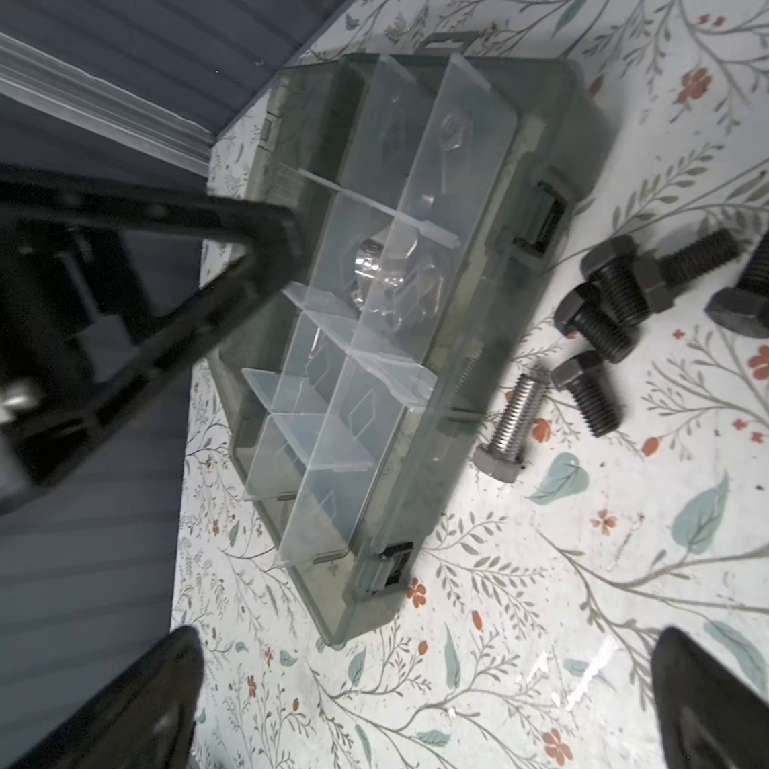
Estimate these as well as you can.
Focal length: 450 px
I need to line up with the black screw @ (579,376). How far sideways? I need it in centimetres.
right 6.7 cm
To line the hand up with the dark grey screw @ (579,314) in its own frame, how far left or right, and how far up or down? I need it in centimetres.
right 6.9 cm / up 2.6 cm
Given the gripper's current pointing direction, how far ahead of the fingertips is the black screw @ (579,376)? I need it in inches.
approximately 4.6 in
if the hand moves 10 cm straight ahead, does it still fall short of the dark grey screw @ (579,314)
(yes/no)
yes
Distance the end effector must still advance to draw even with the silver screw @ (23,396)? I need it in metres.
approximately 0.020 m
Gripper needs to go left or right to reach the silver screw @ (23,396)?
left
